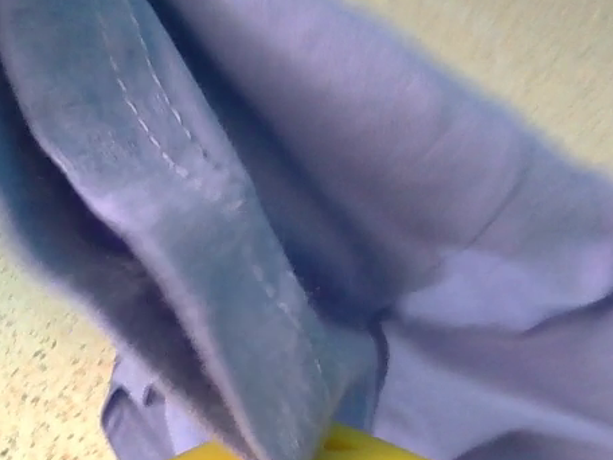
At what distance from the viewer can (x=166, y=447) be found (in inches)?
9.90

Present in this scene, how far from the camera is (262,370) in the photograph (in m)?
0.064

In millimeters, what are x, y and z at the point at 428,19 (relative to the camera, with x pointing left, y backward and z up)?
(-112, -496, 195)

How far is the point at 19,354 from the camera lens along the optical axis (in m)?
0.303

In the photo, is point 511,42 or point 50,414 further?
point 511,42

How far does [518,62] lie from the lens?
45.1 cm

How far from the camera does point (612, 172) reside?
1.213 feet

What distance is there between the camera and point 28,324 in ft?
1.034

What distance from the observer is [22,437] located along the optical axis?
27.2cm

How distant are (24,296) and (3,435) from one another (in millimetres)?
89

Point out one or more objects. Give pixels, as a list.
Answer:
- t-shirt (261, 257)

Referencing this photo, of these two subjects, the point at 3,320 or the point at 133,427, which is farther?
the point at 3,320

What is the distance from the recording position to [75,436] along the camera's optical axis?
271 mm

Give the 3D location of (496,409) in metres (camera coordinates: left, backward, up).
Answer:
(-0.083, -0.229, -0.079)

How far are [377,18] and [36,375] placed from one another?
0.415 metres

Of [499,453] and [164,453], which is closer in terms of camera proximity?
[499,453]

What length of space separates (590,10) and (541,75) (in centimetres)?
11.5

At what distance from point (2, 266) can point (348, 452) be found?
0.342 metres
